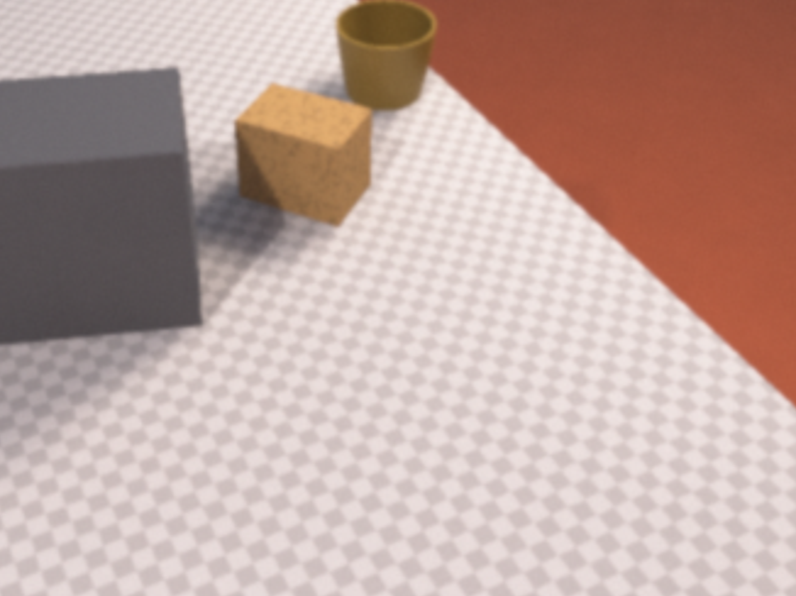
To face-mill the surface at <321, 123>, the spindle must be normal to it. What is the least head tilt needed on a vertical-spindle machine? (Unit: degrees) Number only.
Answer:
0
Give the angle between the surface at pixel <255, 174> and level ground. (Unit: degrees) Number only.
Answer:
90
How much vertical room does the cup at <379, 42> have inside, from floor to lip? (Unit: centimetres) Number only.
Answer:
3.9
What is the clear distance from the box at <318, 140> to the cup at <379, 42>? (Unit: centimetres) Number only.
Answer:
6.2
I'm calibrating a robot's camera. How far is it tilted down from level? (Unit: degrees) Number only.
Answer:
44
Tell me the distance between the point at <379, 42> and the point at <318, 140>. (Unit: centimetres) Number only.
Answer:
15.8
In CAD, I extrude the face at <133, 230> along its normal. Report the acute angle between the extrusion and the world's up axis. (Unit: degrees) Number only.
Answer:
90
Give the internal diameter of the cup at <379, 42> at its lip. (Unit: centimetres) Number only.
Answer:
5.6
